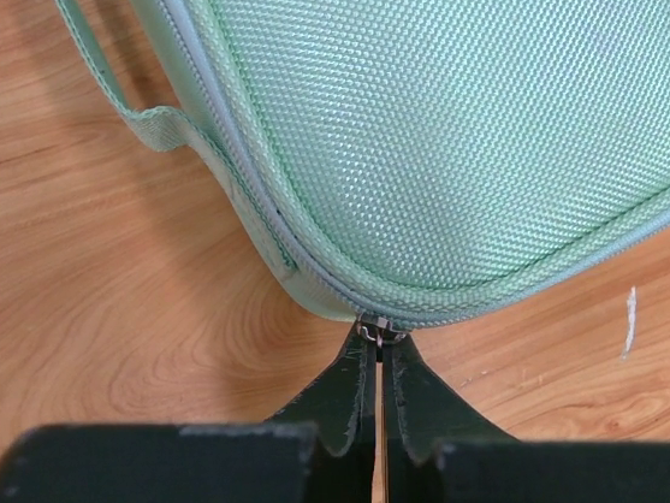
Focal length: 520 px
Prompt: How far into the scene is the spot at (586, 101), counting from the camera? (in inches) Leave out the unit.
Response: 4.5

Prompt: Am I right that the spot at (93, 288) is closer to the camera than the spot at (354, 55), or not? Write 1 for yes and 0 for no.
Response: 0

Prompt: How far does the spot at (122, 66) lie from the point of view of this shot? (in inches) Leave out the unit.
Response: 8.0

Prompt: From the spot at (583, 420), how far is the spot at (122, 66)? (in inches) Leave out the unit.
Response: 9.1

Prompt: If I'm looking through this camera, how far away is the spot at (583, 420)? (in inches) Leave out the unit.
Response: 8.1

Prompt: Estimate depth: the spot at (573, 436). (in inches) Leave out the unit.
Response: 8.0

